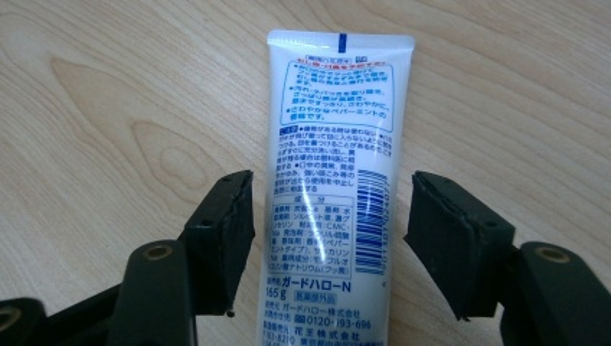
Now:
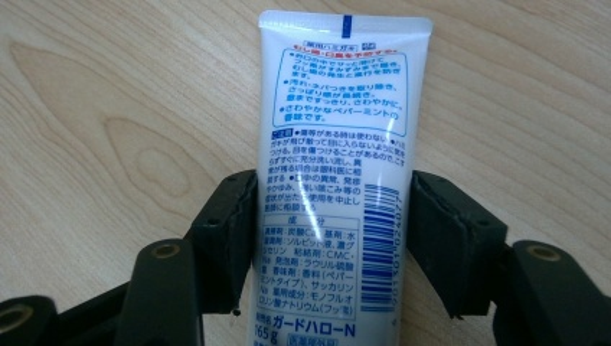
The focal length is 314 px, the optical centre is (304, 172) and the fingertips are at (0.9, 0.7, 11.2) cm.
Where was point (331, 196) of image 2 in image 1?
[329, 179]
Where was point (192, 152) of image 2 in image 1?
[208, 150]
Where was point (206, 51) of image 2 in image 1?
[221, 64]
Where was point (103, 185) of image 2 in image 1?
[129, 179]
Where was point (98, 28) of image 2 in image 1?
[128, 45]
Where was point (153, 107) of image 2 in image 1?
[175, 112]
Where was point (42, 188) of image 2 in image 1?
[76, 182]
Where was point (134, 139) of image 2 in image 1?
[158, 139]
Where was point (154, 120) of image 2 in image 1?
[176, 123]
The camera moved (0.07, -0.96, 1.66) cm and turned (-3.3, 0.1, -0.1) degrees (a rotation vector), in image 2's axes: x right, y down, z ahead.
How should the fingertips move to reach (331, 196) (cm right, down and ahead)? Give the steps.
Same point in image 1: (329, 179)
Lens distortion: small
With the camera's turn undone = (329, 179) rotated by (3.3, -0.1, 0.1) degrees = (328, 161)
Disparity in y = 161 - 196 = -35 px
Pixels from centre = 161 - 172 = -11 px
Depth = (focal length * move down - pixels from centre * move ahead) / disparity = (314 * (-0.96) - (-11) * 1.66) / (-35) = (-301.44 - (-18.26)) / (-35) = -283.18 / (-35) = 8.1 cm
Right of the camera = (x - centre x) * depth / focal length = (331 - 304) * 8.1 / 314 = 0.7 cm
Down from the camera = (y - centre y) * depth / focal length = (196 - 172) * 8.1 / 314 = 0.6 cm
From the fingertips = (right, down, depth) - fingertips = (0.7, 0.6, 8.1) - (0.9, 0.7, 11.2) = (-0.2, -0.1, -3.1) cm
Between the fingers? maybe
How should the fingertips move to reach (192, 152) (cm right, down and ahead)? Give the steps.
Same point in image 1: (208, 150)
Lens distortion: small
With the camera's turn undone = (208, 150) rotated by (3.3, -0.1, 0.1) degrees = (207, 132)
Disparity in y = 132 - 152 = -20 px
Pixels from centre = 132 - 172 = -40 px
Depth = (focal length * move down - pixels from centre * move ahead) / disparity = (314 * (-0.96) - (-40) * 1.66) / (-20) = (-301.44 - (-66.4)) / (-20) = -235.04 / (-20) = 11.8 cm
Right of the camera = (x - centre x) * depth / focal length = (192 - 304) * 11.8 / 314 = -4.2 cm
Down from the camera = (y - centre y) * depth / focal length = (152 - 172) * 11.8 / 314 = -0.8 cm
From the fingertips = (right, down, depth) - fingertips = (-4.2, -0.8, 11.8) - (0.9, 0.7, 11.2) = (-5.1, -1.5, 0.6) cm
Between the fingers? no
